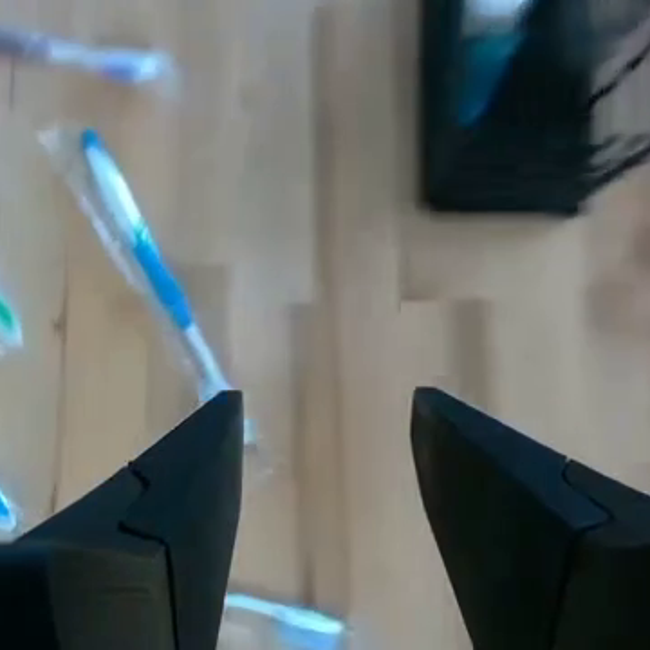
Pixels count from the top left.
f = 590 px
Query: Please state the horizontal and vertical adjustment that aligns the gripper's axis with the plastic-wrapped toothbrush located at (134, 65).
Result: 3.5 inches left, then 2.9 inches up.
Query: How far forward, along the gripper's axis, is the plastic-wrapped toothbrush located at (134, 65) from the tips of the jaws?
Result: 9.4 inches.
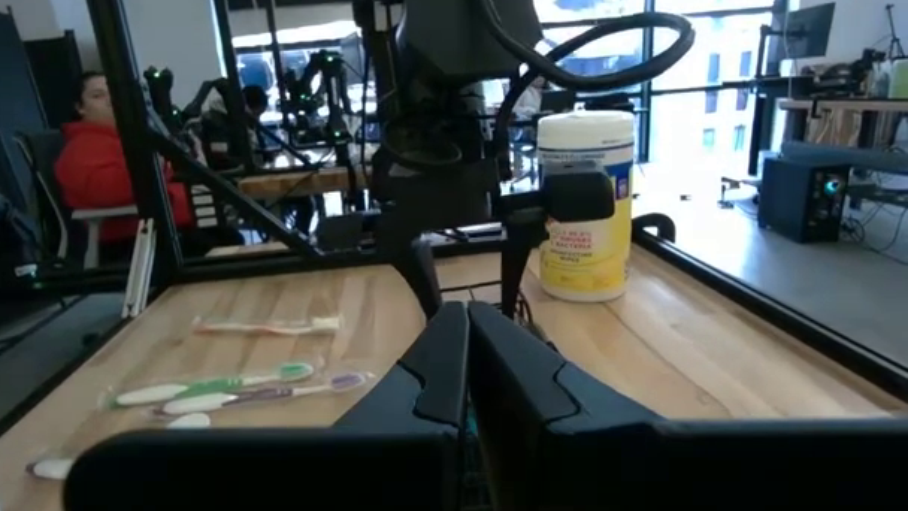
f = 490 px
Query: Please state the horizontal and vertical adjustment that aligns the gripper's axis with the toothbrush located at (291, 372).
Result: 5.6 inches left, then 8.8 inches down.
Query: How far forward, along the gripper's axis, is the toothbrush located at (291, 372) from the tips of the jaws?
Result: 11.8 inches.
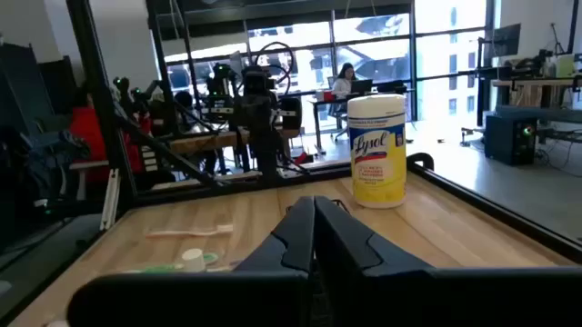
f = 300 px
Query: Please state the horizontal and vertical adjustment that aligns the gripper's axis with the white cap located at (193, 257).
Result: 6.1 inches left, then 9.4 inches down.
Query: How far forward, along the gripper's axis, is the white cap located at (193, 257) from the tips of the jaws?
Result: 10.7 inches.
